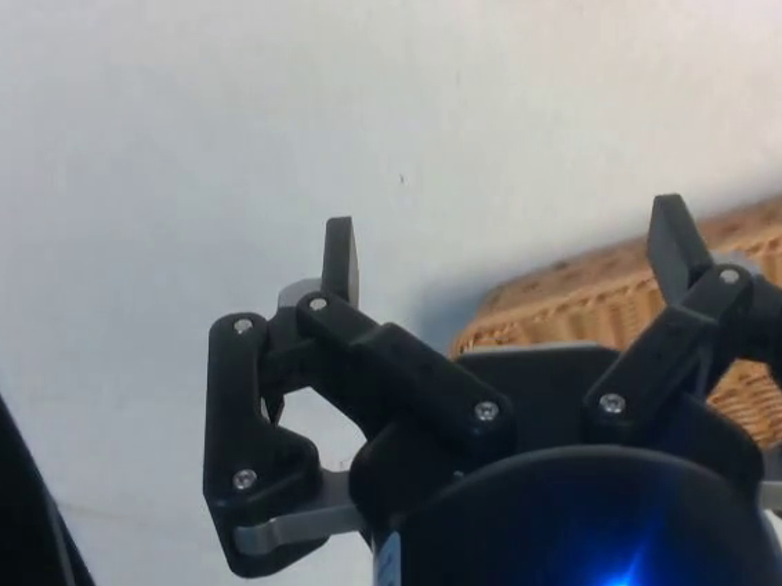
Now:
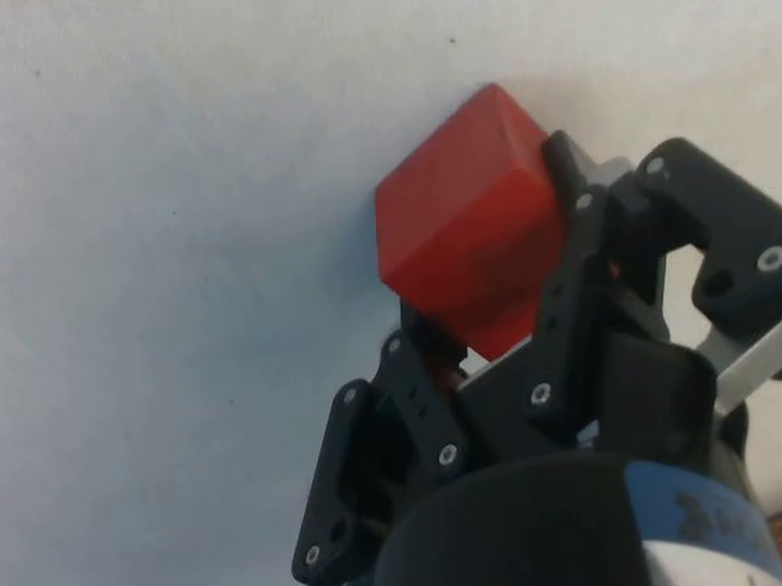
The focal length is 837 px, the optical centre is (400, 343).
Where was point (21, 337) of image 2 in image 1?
out of view
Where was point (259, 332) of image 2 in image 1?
out of view
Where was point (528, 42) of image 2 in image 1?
out of view
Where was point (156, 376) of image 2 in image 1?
out of view
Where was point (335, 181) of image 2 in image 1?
out of view
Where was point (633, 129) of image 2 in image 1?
out of view
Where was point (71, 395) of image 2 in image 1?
out of view
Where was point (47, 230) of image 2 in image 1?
out of view
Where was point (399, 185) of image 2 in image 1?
out of view
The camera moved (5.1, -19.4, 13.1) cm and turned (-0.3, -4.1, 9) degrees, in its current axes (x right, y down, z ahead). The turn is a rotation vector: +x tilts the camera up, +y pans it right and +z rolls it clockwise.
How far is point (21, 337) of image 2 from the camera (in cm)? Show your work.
Same point in image 1: out of view, so can't triangulate
Depth: about 28.9 cm
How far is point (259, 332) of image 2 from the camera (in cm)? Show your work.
Same point in image 1: out of view, so can't triangulate
Depth: about 29.6 cm
